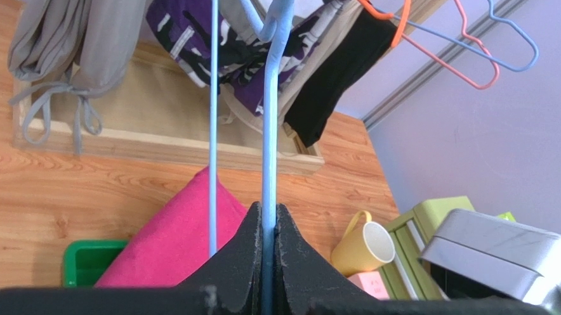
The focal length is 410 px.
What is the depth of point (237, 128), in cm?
83.6
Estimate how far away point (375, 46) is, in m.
0.591
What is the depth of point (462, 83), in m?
1.011
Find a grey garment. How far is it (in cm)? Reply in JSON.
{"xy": [92, 0], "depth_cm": 41.3}
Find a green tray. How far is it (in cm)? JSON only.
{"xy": [89, 256], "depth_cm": 49.6}
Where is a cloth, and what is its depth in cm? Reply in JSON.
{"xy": [165, 253], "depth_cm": 49.5}
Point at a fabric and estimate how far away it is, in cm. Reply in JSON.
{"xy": [363, 47], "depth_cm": 60.4}
